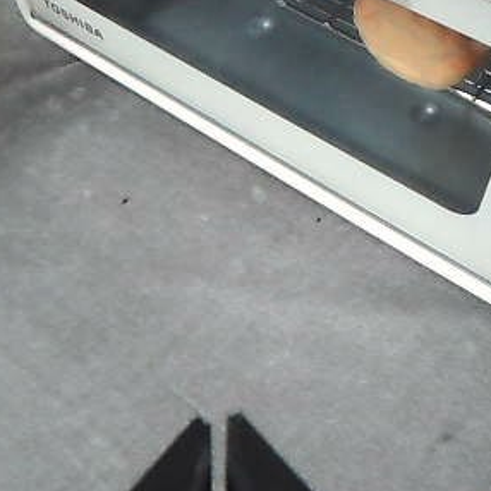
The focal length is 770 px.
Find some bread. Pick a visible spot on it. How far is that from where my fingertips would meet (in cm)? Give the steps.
Where the fingertips would meet: at (220, 442), depth ≈ 12.3 cm
Bread: at (424, 52), depth ≈ 27.7 cm
Ahead = object depth − fingertip depth = 27.7 − 12.3 = 15.4 cm
Right of the fingertips ≈ 7.4 cm
Down from the fingertips ≈ -10.3 cm
Distance = √(ahead² + right² + down²) = √(15.4² + 7.4² + (-10.3)²) = 20.0 cm
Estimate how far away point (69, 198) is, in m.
0.40
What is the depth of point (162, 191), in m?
0.40
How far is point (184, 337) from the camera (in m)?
0.36
